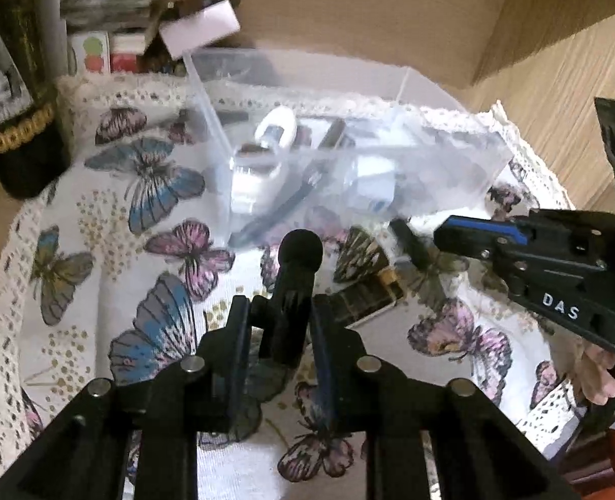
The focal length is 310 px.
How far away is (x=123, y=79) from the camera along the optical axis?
19.5 cm

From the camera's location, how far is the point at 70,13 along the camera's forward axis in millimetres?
123

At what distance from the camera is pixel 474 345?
0.608ft

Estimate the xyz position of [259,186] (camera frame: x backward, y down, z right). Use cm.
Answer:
(-14.3, -3.0, -2.3)

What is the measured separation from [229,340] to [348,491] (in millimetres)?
102

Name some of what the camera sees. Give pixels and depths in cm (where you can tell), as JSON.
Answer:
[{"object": "butterfly cloth", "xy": [160, 330], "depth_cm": 14.1}, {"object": "dark bottle", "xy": [12, 101]}]

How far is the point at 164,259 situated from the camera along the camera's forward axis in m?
0.165

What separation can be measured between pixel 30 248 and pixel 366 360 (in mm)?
202

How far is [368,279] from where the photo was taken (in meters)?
0.187

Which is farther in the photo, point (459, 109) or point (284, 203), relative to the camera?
point (459, 109)

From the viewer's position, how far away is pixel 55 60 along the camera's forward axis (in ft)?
0.469

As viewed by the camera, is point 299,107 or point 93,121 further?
point 299,107

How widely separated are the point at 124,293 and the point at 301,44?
0.349 meters

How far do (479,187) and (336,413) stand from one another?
0.262 meters

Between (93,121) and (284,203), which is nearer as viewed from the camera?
(284,203)

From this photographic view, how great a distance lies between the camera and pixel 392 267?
0.209 metres

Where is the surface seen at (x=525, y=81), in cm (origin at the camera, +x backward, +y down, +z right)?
(-34.5, -25.0, 35.0)

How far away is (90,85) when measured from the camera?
18.0cm
